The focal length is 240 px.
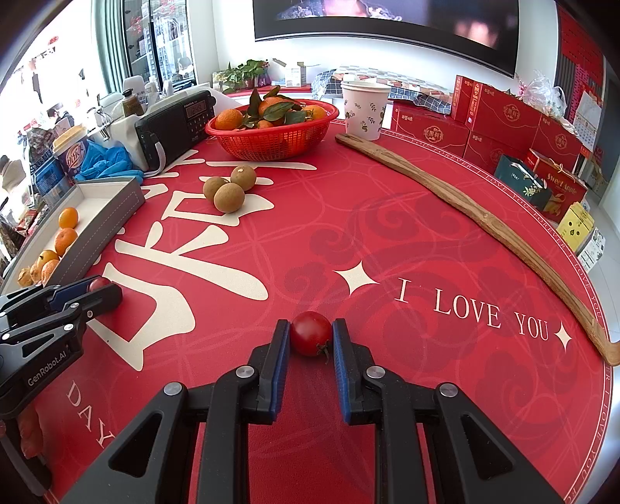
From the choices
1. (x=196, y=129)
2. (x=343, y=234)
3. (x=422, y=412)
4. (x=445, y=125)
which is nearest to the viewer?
(x=422, y=412)

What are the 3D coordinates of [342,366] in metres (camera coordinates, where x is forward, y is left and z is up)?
(0.081, -0.011, -0.037)

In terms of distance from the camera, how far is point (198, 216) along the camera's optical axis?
0.20 metres

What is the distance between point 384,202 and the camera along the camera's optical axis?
20.4cm

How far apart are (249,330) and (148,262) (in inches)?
4.47

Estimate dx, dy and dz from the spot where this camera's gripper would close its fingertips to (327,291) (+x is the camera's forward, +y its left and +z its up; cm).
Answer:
(1.7, -0.8, 2.1)

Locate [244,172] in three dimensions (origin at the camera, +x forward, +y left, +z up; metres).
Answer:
(0.203, 0.062, 0.085)

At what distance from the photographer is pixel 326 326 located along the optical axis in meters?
0.11

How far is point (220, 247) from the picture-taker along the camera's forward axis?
0.566 feet

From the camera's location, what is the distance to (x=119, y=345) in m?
0.12

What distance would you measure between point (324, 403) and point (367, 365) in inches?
1.56

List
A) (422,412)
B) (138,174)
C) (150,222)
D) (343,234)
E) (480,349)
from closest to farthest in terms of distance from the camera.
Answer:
(422,412)
(480,349)
(343,234)
(150,222)
(138,174)

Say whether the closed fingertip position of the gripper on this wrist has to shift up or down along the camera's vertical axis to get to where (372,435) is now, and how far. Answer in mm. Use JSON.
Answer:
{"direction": "down", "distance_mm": 46}

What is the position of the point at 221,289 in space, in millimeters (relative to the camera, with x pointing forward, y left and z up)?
(149, 60, -15)

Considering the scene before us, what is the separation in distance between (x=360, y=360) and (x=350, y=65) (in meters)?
1.83

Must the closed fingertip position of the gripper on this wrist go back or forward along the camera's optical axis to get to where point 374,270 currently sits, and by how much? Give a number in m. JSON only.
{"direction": "forward", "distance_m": 0.026}

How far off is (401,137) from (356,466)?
40.0 centimetres

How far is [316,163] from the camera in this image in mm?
253

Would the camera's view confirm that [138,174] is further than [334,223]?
Yes

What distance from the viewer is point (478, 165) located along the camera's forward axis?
3.200 ft

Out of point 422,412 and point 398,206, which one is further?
point 398,206

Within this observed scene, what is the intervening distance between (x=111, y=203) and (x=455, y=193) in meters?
0.35

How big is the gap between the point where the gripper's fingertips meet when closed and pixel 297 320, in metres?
0.02

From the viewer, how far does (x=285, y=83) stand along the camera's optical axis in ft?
4.29

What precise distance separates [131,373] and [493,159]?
4.844ft

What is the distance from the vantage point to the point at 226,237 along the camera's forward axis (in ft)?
0.59
